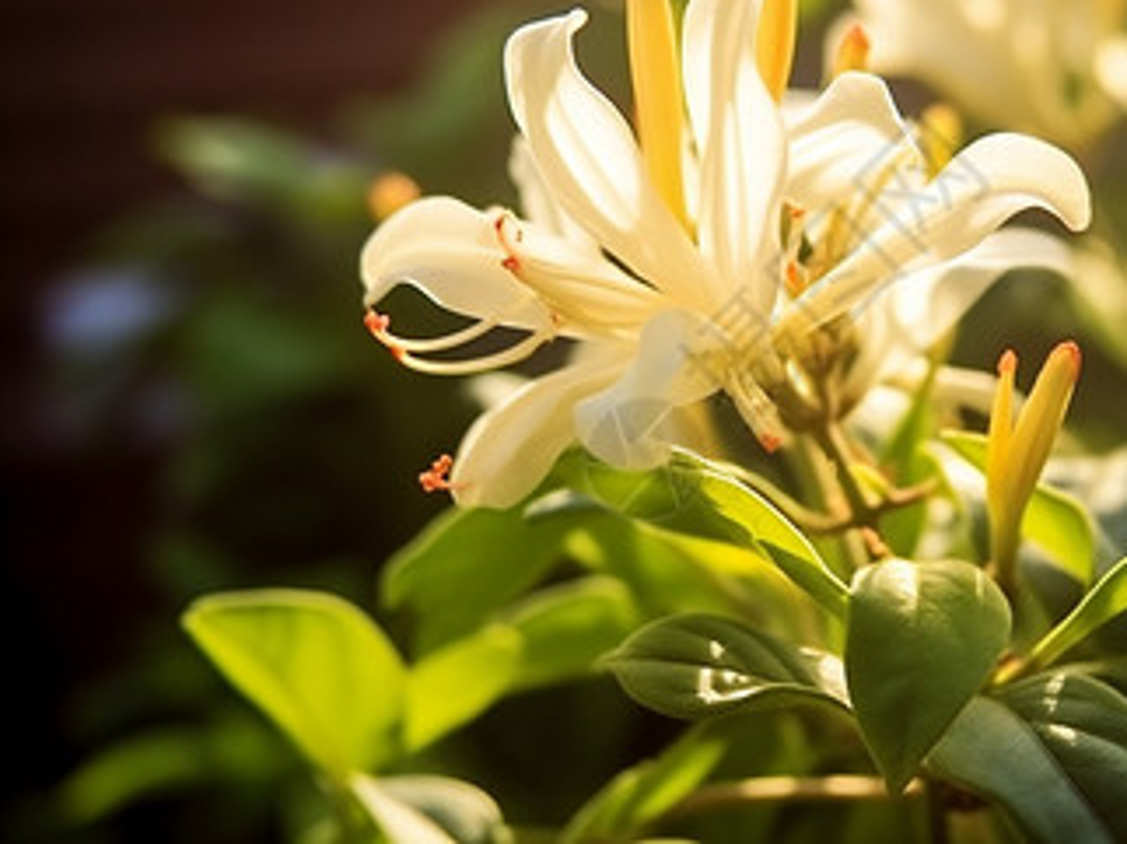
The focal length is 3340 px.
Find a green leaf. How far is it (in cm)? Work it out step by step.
Location: (712, 513)
Edges: (572, 453), (845, 586)
Apparent size = √((845 - 572)² + (586 - 453)²) = 304 px
Physical size ≈ 2.6 cm
Distance from the camera = focal length × physical size / apparent size = 3340 × 2.6 / 304 = 28.6 cm
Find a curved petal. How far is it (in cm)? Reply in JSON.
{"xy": [733, 131], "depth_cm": 28.7}
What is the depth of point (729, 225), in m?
0.289
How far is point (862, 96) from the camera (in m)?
0.287
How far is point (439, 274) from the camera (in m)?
0.296
